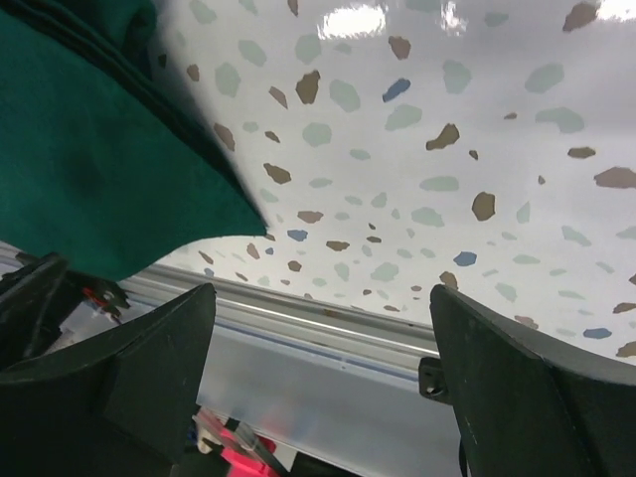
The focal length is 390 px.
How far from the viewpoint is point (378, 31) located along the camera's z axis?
16.9cm

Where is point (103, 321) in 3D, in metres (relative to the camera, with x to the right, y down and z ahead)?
(-0.389, 0.134, 0.679)

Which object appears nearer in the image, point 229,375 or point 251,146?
point 251,146

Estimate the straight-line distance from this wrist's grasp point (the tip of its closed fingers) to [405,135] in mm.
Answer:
100

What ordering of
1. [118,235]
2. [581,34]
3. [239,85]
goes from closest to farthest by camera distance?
[581,34], [239,85], [118,235]

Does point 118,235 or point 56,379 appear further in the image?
point 118,235

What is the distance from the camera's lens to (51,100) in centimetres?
20.6

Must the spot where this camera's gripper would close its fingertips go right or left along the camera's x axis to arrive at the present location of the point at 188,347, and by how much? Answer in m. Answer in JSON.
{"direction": "left", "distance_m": 0.041}

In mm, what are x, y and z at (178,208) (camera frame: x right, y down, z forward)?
(-104, -26, 275)

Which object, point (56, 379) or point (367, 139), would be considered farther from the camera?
point (367, 139)

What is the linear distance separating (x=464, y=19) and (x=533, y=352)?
0.437ft

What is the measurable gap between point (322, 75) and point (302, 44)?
1.7 cm

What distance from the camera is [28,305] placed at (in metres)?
0.192

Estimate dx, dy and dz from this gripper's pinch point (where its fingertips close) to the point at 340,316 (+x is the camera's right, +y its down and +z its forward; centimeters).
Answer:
(1.5, 4.9, 21.4)

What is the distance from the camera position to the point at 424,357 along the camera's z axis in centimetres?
35.6

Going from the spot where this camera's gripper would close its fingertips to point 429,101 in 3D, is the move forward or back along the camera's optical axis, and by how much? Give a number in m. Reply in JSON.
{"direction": "forward", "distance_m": 0.034}

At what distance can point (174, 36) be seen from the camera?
8.23 inches

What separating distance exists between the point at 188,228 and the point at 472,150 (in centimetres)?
20.8

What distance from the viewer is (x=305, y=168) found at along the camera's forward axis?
24.4 centimetres

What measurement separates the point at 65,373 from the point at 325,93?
0.173 metres

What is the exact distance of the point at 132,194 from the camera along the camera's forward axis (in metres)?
0.258

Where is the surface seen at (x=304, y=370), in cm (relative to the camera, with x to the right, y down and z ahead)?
(-2.7, 15.8, 49.1)

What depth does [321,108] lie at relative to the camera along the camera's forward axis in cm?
20.8

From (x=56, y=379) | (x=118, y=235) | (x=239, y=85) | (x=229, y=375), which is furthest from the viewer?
(x=229, y=375)

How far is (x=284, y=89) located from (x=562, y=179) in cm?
14.7

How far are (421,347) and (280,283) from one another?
0.140 meters

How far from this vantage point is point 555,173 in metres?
0.185
